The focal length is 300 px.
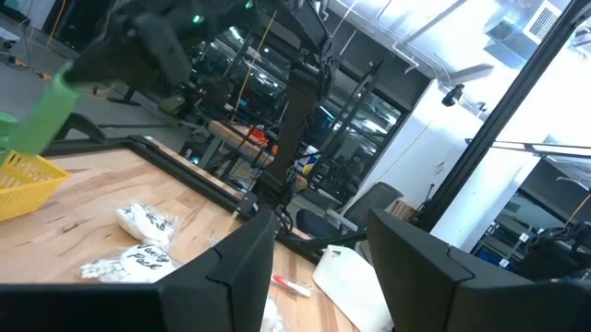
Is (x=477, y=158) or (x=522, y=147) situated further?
(x=522, y=147)

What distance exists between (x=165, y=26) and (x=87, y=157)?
0.448 metres

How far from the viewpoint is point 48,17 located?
399.6 cm

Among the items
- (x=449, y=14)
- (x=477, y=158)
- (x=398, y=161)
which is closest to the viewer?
(x=477, y=158)

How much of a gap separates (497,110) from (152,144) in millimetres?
879

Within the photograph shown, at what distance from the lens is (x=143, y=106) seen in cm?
428.8

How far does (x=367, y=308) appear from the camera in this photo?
58.4cm

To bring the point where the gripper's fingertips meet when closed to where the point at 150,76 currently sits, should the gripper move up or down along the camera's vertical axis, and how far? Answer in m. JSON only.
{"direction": "up", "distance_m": 0.111}

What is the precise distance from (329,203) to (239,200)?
175.4cm

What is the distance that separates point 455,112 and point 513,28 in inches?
79.03

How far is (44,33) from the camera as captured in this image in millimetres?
3994

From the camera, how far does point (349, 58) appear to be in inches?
172.80

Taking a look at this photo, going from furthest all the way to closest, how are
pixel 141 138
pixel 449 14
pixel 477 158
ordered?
pixel 449 14
pixel 141 138
pixel 477 158

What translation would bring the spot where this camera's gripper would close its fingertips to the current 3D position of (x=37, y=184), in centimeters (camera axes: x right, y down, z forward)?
(-29.5, -0.2, 21.5)

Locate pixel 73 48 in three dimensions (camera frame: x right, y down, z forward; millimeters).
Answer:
(-3096, -1670, 4085)

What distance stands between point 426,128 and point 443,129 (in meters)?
0.257

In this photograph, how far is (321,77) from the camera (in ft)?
1.832

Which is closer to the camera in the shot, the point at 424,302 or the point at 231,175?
the point at 424,302

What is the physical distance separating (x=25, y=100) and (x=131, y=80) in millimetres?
3191

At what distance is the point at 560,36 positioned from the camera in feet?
2.267

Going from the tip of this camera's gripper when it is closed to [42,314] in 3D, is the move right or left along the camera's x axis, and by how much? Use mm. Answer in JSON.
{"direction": "left", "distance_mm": 40}

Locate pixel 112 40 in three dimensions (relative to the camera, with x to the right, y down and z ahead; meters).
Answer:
(-0.170, -0.118, 0.271)

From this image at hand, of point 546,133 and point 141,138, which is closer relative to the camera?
point 141,138

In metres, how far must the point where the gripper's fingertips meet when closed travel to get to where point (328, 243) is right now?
0.693

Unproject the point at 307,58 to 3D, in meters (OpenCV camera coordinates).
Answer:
(0.018, -0.210, 0.567)

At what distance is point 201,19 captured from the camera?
30.4cm

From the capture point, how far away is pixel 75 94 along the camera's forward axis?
0.284 metres
